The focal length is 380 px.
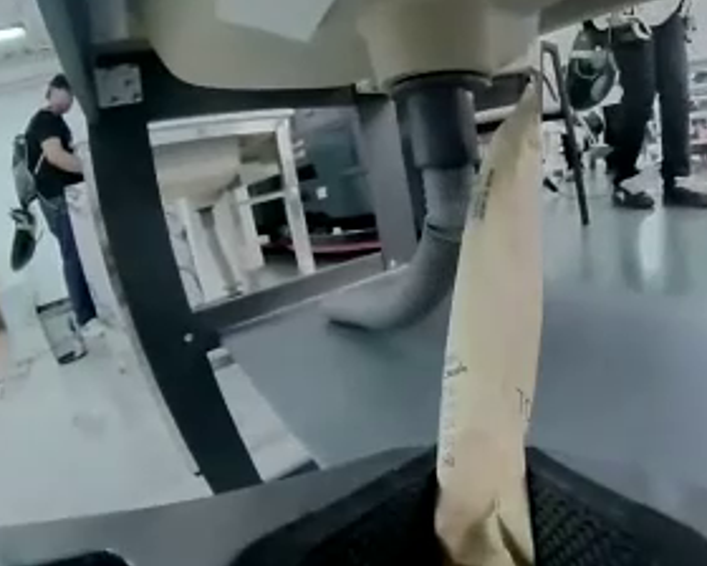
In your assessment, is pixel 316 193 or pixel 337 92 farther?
pixel 316 193

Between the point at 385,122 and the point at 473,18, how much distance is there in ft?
1.217

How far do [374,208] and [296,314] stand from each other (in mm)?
195

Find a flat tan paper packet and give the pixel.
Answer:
(496, 344)

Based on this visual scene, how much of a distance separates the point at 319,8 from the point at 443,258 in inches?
6.23

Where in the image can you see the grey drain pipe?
[443,205]

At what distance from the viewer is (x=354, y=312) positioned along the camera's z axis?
1.141 ft

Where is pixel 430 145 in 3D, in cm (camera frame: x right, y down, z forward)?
(4.1, -7.8, 20.6)

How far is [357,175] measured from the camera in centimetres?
127.5

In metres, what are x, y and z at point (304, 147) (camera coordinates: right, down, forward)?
(-0.192, -0.480, 1.376)

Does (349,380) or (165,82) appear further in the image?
(165,82)

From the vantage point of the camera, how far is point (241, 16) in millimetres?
185

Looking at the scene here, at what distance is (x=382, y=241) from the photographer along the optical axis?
1.848ft

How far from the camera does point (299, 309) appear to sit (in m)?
0.483

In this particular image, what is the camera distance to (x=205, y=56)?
0.258 m

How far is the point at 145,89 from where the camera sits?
0.390 metres

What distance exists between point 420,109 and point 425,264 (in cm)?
9.8

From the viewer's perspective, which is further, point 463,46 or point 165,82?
point 165,82

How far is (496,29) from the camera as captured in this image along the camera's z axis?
0.597 feet
